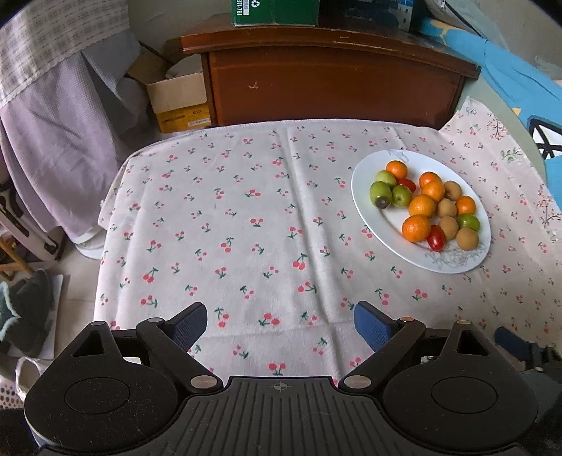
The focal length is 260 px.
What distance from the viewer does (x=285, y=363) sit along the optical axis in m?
0.20

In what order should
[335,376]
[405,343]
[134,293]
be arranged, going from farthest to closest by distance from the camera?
[134,293] → [335,376] → [405,343]

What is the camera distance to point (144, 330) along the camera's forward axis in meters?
0.08

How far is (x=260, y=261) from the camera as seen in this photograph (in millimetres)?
259

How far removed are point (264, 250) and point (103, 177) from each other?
43.9cm

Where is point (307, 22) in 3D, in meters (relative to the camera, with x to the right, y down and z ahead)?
(0.033, -0.291, 0.253)

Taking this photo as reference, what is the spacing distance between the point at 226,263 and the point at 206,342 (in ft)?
0.26

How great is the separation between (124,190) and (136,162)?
0.06m

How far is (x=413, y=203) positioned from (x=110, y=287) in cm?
34.4

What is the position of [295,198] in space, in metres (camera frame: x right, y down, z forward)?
(0.016, -0.053, 0.307)

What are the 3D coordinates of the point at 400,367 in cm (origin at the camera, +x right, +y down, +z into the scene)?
(3.7, 3.9, 6.9)

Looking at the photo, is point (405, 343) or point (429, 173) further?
point (429, 173)

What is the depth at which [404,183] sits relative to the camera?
0.30 m

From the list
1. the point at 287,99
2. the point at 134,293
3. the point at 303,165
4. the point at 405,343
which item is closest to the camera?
the point at 405,343

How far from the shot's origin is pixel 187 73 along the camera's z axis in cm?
51.0

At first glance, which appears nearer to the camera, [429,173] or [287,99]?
[429,173]

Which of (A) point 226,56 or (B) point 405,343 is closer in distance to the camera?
(B) point 405,343

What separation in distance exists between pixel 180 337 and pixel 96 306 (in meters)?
0.19

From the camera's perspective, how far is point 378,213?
0.932 ft

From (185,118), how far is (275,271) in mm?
437

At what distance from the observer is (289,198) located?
30.6cm

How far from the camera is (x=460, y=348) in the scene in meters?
0.07

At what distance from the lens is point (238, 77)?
1.071ft
